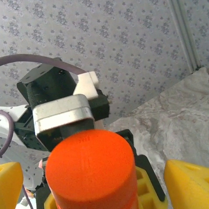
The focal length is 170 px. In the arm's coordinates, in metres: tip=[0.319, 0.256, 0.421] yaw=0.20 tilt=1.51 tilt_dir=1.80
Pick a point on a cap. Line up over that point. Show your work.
Cap: pixel (88, 150)
Going straight down, the gripper lands at: (93, 168)
Gap right in the image ≈ 0.001 m
Gap up in the image ≈ 0.007 m
Image right, in the arm's axes = (cos(yaw), sin(yaw)) = (cos(0.20), sin(0.20)) = (0.980, 0.199)
Image up, in the arm's axes = (-sin(yaw), cos(yaw)) = (-0.199, 0.980)
Move = gap right × image right + gap up × image up = 0.001 × (0.980, 0.199) + 0.007 × (-0.199, 0.980) = (0.000, 0.007) m
New position = tip + move = (0.319, 0.256) + (0.000, 0.007) = (0.319, 0.263) m
Length of the move = √(0.000² + 0.007²) = 0.007 m
Lined up to begin with (within 0.02 m)? 0.007 < 0.02, so yes
